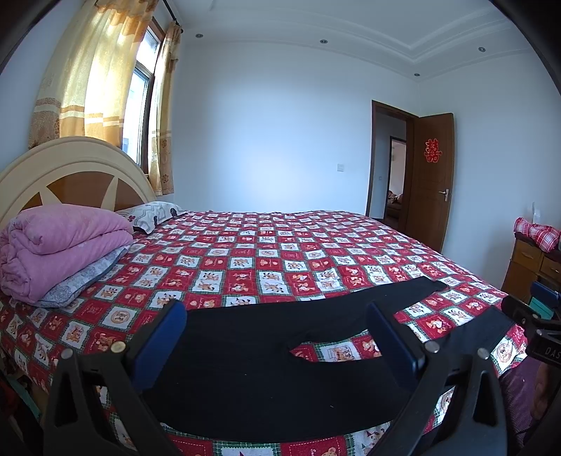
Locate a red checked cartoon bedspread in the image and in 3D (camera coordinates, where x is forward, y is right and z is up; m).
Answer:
(281, 253), at (0.865, 0.028, -0.054)

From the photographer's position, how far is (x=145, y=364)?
65 mm

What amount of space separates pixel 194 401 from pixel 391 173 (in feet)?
16.652

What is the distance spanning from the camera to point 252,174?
242.2 centimetres

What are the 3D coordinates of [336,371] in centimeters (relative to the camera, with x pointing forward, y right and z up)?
(31.2, 10.8, -22.9)

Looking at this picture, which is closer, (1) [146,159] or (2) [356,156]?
(1) [146,159]

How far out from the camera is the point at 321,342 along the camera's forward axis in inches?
15.57

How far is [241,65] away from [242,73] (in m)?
0.121

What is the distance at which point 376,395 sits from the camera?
25.4 centimetres

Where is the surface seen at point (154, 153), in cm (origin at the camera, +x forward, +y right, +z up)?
(158.0, -105.9, 76.1)

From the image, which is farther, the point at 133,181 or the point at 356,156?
the point at 356,156

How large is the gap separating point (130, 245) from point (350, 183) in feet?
8.329

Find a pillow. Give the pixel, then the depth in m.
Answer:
[151, 214], 1.060 m

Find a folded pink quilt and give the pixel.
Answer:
[60, 246]

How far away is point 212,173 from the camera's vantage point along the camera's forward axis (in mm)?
2355

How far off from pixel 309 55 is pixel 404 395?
10.390ft

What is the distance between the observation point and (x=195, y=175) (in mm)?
2330

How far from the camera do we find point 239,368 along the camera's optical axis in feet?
1.024

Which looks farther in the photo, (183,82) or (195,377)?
(183,82)

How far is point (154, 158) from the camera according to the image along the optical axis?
1592 mm
